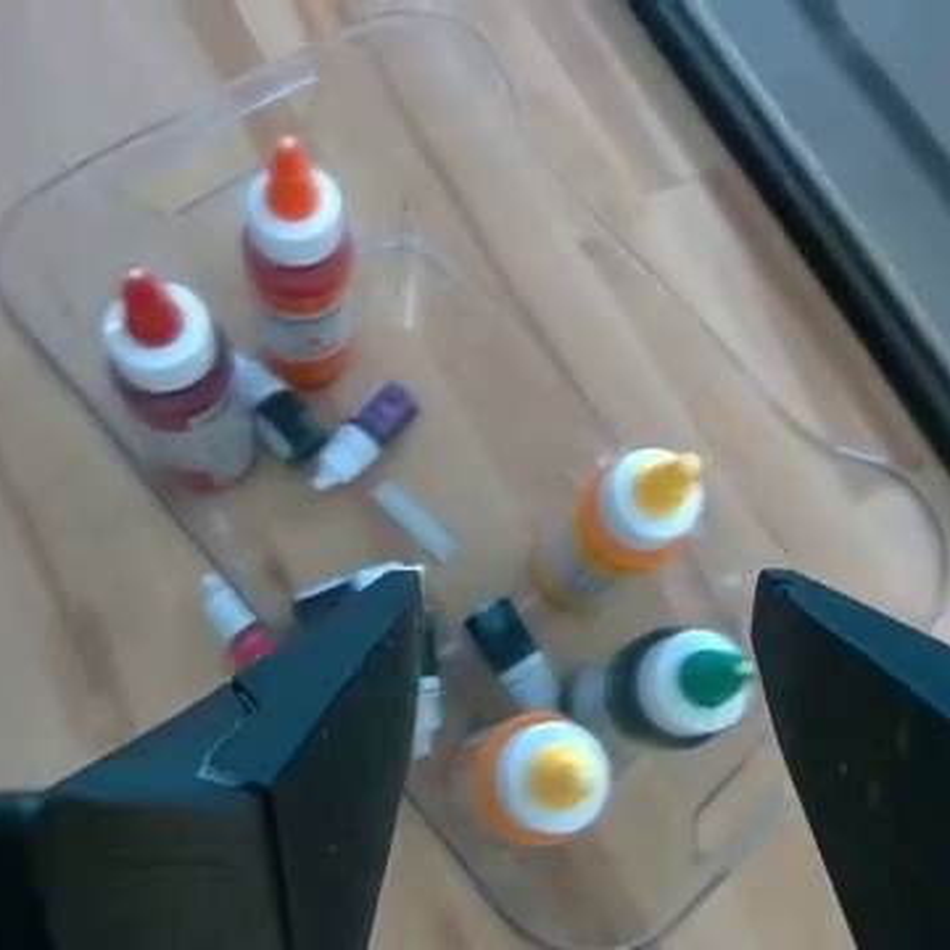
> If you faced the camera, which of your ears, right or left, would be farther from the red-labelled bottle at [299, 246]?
Left.
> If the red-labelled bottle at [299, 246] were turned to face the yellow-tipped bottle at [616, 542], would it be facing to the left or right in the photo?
Right.
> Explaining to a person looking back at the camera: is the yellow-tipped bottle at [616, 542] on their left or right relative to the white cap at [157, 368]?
Left.
